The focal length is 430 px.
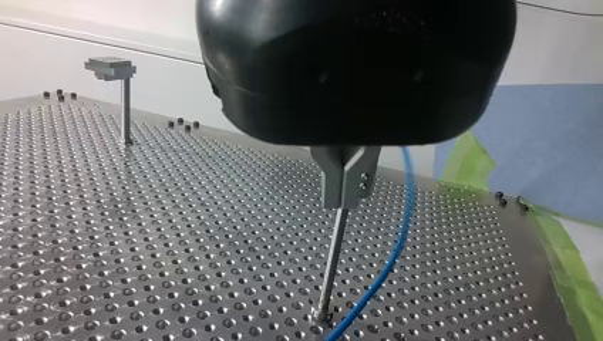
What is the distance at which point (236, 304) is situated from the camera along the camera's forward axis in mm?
330

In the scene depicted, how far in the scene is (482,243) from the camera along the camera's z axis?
1.615ft

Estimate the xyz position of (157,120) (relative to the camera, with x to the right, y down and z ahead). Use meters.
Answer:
(-0.251, -0.108, 0.729)

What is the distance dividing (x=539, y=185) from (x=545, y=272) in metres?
0.42

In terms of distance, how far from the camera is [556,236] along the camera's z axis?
0.54m

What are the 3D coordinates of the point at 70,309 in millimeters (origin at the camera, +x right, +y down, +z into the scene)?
(-161, 85, 296)

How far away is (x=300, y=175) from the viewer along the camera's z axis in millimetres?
598

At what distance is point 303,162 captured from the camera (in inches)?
25.57

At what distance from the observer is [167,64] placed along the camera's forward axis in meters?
1.22

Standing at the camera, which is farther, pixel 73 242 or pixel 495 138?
pixel 495 138

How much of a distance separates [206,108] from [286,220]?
84.5cm

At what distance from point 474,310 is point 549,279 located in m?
0.12

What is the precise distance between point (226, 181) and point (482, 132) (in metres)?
0.65

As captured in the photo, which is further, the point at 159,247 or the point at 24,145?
the point at 24,145

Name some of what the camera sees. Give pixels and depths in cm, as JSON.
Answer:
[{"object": "thin post", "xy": [330, 270], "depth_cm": 31.4}, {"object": "clip-topped post", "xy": [124, 97], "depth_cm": 58.1}]

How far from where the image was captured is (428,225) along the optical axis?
1.691ft

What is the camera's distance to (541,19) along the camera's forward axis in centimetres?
112.6

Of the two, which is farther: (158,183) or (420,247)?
(158,183)
